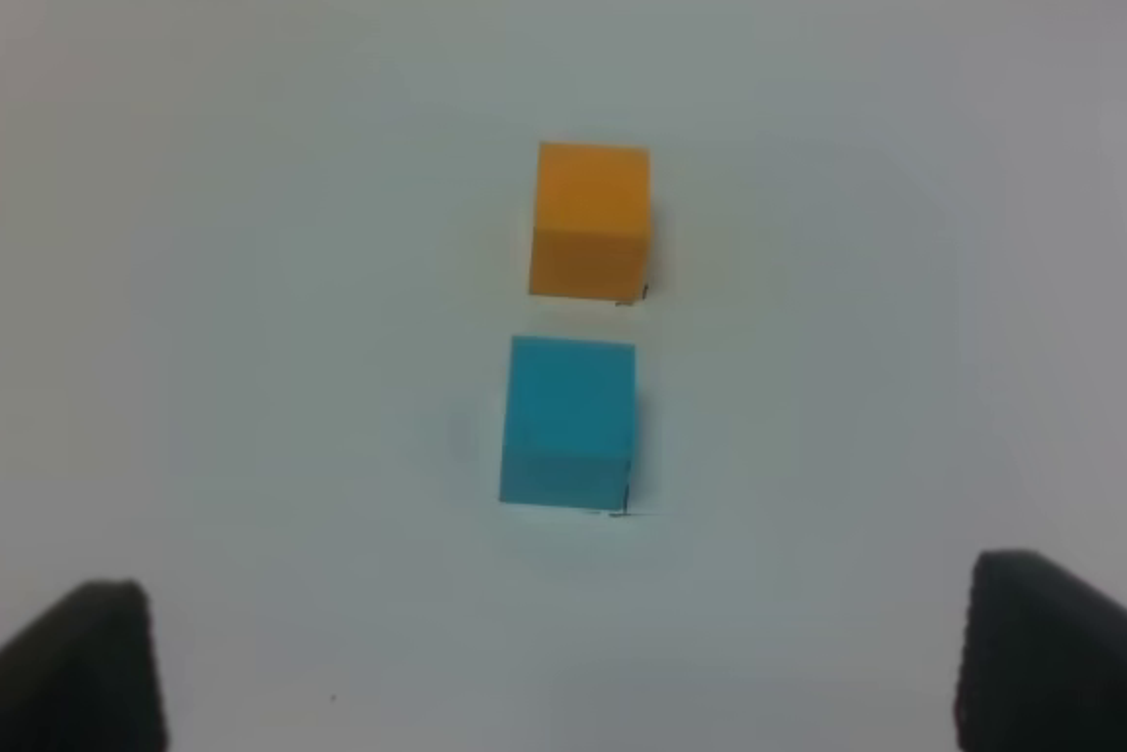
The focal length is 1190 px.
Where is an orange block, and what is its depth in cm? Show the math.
Pixel: (590, 233)
Opposite edges: (586, 298), (598, 146)
Apparent size = √((598 - 586)² + (298 - 146)²) = 152 px
Real size ≈ 5.5 cm
Distance from the camera = focal length · real size / apparent size = 1190 · 5.5 / 152 = 43.1 cm
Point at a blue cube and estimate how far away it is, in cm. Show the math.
Pixel: (569, 446)
Opposite edges: (564, 505), (577, 341)
Apparent size = √((577 - 564)² + (505 - 341)²) = 165 px
Real size ≈ 5.4 cm
Distance from the camera = focal length · real size / apparent size = 1190 · 5.4 / 165 = 38.9 cm
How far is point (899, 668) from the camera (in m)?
0.371
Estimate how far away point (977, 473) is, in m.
0.409
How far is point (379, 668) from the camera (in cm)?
36.3
